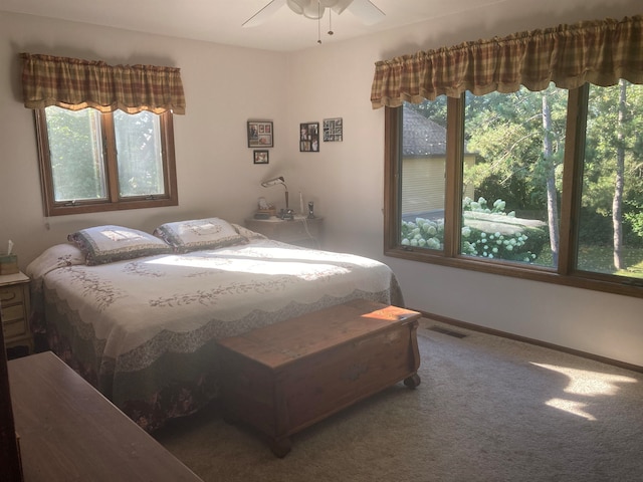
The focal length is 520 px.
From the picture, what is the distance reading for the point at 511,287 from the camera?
380cm

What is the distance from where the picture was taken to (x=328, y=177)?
5.03 metres

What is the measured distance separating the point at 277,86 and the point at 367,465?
389 cm

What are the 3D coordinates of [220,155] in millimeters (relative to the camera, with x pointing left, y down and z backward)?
(943, -802, -4840)

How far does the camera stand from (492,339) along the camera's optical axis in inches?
151

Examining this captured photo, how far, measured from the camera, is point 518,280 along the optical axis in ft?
12.3

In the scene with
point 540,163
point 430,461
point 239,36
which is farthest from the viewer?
point 239,36

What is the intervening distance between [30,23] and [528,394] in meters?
4.12

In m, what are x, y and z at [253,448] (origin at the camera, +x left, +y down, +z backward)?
(0.32, 0.99, -2.48)

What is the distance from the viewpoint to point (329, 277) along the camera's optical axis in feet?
10.6

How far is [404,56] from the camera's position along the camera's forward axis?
13.3 ft

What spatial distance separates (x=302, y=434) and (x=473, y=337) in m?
1.79

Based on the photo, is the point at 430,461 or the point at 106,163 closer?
the point at 430,461

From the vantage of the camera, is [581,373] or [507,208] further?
[507,208]

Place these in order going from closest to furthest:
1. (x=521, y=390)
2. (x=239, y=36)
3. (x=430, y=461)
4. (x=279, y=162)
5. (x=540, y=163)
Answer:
(x=430, y=461) < (x=521, y=390) < (x=540, y=163) < (x=239, y=36) < (x=279, y=162)

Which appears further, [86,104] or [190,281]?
[86,104]

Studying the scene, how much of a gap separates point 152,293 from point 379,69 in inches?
103

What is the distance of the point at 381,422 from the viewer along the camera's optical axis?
271 centimetres

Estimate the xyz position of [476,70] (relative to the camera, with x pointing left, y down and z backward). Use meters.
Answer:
(-1.08, -1.18, -3.61)

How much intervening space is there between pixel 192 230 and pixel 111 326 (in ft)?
5.72

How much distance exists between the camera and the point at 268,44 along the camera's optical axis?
4.80m

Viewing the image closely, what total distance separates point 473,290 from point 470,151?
1.08 metres

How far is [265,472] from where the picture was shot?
2.30m
